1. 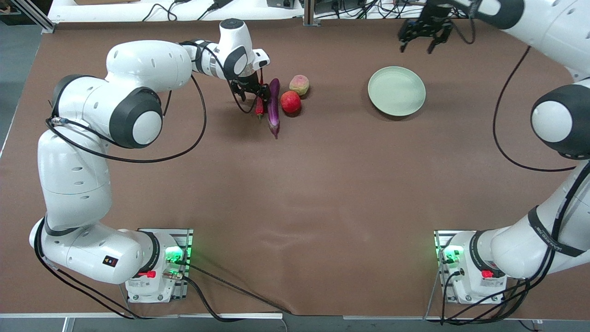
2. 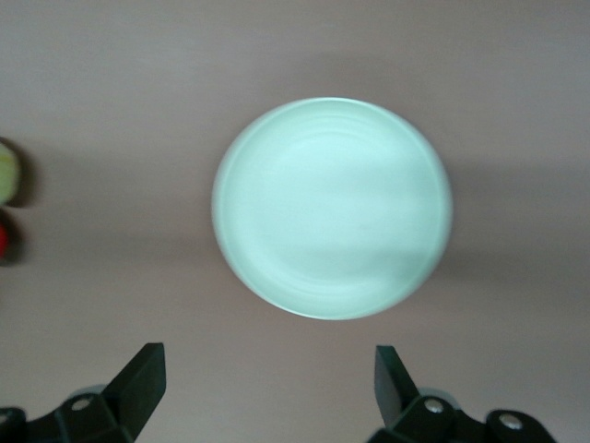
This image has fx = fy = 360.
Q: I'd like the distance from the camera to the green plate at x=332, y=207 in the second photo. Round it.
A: Roughly 0.37 m.
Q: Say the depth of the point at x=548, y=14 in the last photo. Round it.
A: The depth is 0.30 m.
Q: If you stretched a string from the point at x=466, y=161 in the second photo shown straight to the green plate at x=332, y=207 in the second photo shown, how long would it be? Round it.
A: About 0.14 m.
